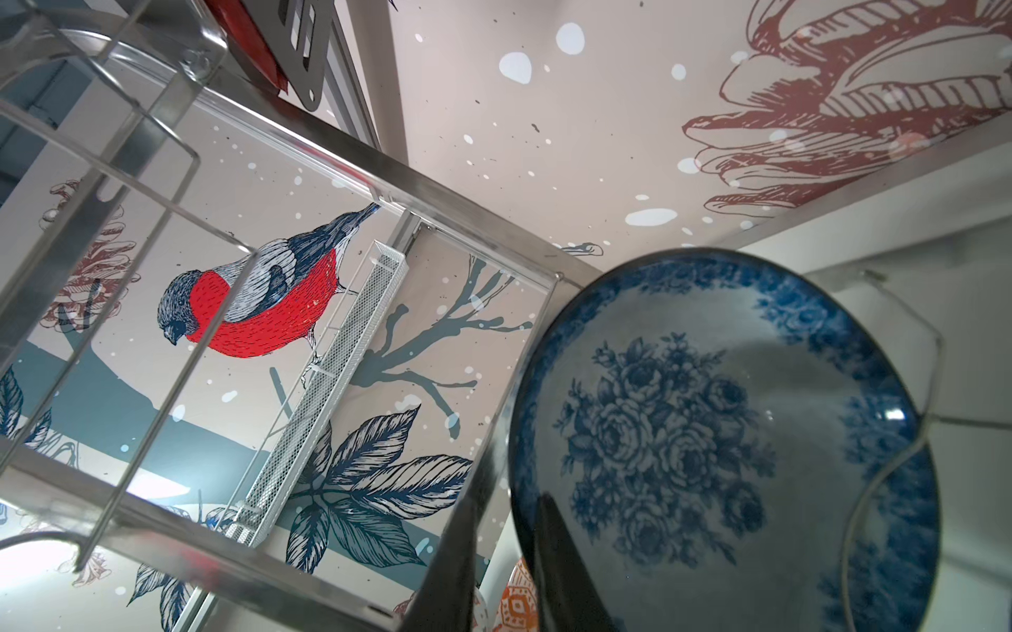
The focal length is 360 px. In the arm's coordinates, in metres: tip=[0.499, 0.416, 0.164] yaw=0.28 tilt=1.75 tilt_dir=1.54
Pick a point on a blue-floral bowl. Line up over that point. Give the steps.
Blue-floral bowl: pixel (714, 413)
Spot straight below the gripper: (511, 519)
Offset right in the image: about 0.050 m
Offset up in the image: about 0.046 m
Image right, in the arm's axes = (cos(yaw), sin(yaw)) = (cos(0.28), sin(0.28)) = (0.961, 0.276)
Image up, in the arm's axes = (-sin(yaw), cos(yaw)) = (-0.276, 0.961)
Move = offset right * image right + offset up * image up = 0.050 * (0.961, 0.276) + 0.046 * (-0.276, 0.961) = (0.035, 0.058) m
Target = tip + move = (0.499, 0.416) + (0.035, 0.058) = (0.534, 0.474) m
Length of the move = sqrt(0.035^2 + 0.058^2) = 0.068 m
Already lined up (within 0.02 m)? 0.068 >= 0.02, so no
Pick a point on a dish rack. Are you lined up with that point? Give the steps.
Dish rack: pixel (181, 56)
Spot straight below the gripper: (511, 519)
Offset right in the image: about 0.055 m (as if seen from straight overhead; perspective puts the point's pixel left of the landing spot)
Offset up in the image: about 0.072 m
Image right, in the arm's axes = (cos(yaw), sin(yaw)) = (cos(0.28), sin(0.28)) = (0.961, 0.276)
Image up, in the arm's axes = (-sin(yaw), cos(yaw)) = (-0.276, 0.961)
Move = offset right * image right + offset up * image up = 0.055 * (0.961, 0.276) + 0.072 * (-0.276, 0.961) = (0.033, 0.084) m
Target = tip + move = (0.499, 0.416) + (0.033, 0.084) = (0.532, 0.500) m
Length of the move = sqrt(0.033^2 + 0.084^2) = 0.090 m
Lined up (within 0.02 m)? 0.090 >= 0.02, so no
